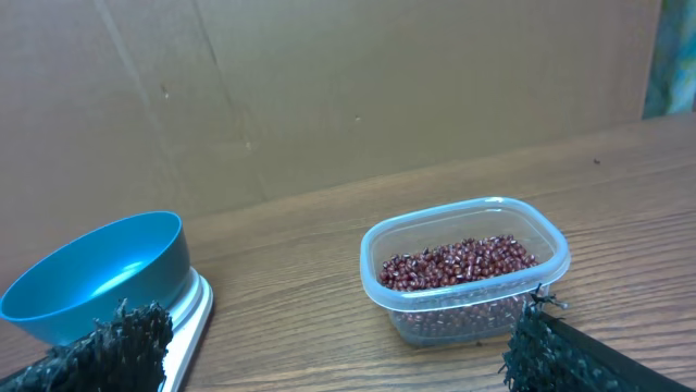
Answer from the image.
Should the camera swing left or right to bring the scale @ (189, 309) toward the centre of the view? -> left
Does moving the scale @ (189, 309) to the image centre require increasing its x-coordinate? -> yes
